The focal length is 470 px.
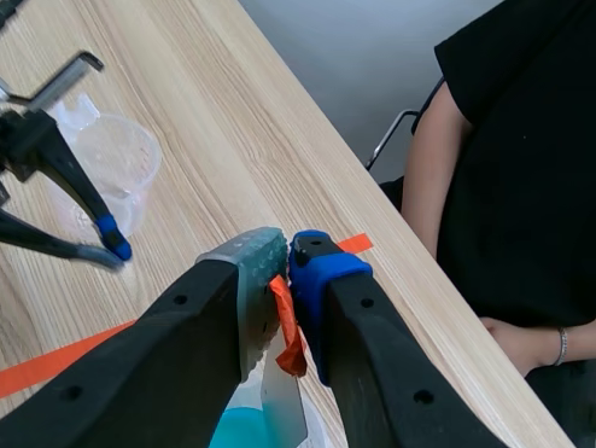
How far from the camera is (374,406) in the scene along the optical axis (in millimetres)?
69

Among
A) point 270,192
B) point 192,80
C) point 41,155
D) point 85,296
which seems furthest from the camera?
point 192,80

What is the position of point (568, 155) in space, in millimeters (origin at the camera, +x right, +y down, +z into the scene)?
(352, -90, 589)

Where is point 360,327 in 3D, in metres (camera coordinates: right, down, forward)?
(0.011, 0.018, 0.080)

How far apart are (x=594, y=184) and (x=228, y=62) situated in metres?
0.506

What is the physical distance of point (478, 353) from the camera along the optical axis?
489 millimetres

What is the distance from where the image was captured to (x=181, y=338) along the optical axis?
8.1cm

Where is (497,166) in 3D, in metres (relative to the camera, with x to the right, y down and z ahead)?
(0.284, -0.083, 0.656)

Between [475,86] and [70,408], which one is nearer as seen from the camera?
[70,408]

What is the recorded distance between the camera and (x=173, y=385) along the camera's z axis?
0.262 feet

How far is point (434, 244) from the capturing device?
2.269 feet

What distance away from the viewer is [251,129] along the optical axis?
1.925 ft

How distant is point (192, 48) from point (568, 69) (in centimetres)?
48.6

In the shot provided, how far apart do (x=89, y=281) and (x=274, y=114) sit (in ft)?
1.022

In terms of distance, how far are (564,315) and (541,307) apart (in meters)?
0.038

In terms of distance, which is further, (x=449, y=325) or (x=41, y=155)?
(x=449, y=325)

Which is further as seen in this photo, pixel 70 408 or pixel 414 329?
pixel 414 329

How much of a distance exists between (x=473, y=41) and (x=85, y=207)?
1.941 feet

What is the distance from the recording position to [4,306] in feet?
1.280

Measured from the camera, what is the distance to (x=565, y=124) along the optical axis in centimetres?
58.4

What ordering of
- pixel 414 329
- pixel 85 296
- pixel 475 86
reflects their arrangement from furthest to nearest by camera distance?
pixel 475 86, pixel 414 329, pixel 85 296

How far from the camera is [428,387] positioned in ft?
0.216

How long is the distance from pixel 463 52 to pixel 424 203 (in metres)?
0.225
